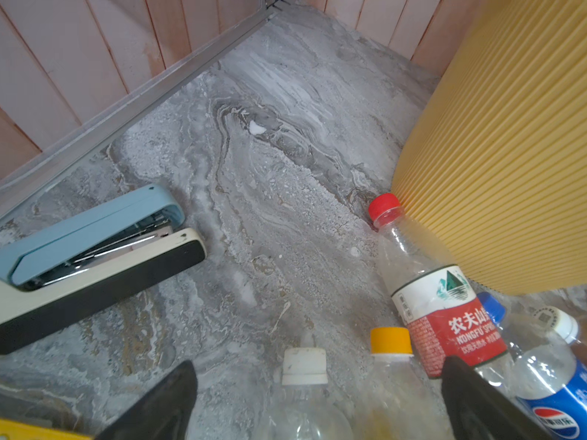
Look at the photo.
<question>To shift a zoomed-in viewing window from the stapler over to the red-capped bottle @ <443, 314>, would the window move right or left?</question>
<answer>right</answer>
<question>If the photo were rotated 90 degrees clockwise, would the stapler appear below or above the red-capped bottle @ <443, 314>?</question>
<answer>above</answer>
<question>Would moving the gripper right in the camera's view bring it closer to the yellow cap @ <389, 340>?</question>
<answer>yes</answer>
